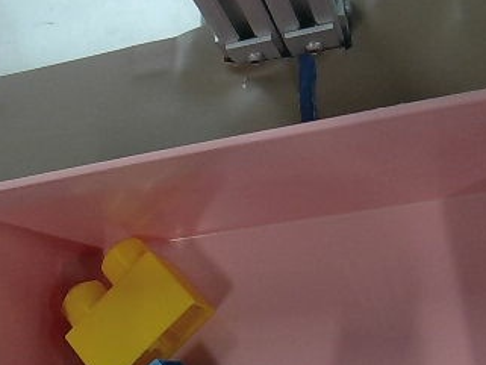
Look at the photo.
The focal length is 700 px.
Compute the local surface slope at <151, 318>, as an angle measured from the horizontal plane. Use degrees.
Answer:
3°.
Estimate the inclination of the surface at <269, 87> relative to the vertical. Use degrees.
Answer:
90°.
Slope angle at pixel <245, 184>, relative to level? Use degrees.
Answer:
86°.
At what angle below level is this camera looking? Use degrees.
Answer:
67°.
